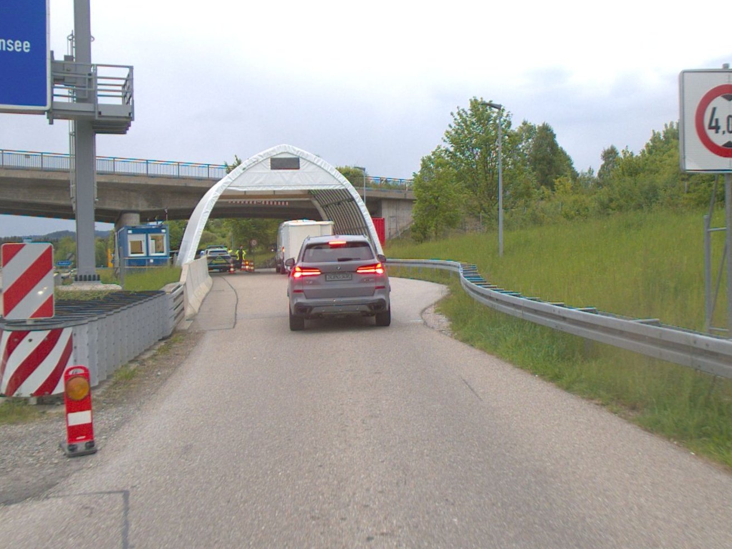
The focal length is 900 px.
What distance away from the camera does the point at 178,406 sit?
9.72 m

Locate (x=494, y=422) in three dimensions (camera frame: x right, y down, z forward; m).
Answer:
(1.16, 1.27, 8.07)

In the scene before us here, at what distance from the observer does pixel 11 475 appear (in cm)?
708

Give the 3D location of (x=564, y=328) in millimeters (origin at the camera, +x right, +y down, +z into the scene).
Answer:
(2531, 657, 11414)

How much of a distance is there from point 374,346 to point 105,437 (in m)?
6.80

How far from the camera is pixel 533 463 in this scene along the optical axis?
6.50 meters

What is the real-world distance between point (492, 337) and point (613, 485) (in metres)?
8.04

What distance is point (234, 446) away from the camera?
7.57 meters

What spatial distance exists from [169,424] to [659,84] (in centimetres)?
586

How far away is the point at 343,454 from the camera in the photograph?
6.99 m

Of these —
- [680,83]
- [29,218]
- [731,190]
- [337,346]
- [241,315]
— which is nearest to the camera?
[680,83]

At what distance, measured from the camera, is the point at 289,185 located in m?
49.0

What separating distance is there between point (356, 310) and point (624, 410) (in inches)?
328

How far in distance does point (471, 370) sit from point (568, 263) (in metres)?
12.4

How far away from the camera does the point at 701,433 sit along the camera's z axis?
7.03 m

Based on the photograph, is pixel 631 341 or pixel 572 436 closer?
pixel 572 436

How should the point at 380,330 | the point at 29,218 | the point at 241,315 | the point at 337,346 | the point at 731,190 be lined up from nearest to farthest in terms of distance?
the point at 337,346
the point at 380,330
the point at 241,315
the point at 731,190
the point at 29,218

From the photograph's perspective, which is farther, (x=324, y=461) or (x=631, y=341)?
(x=631, y=341)

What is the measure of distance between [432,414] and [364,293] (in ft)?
25.9

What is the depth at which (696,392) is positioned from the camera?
25.3ft

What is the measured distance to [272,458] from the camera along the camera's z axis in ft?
22.9

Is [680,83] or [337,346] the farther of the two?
[337,346]

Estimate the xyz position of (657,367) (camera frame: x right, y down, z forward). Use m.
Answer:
(2.87, 0.87, 8.81)
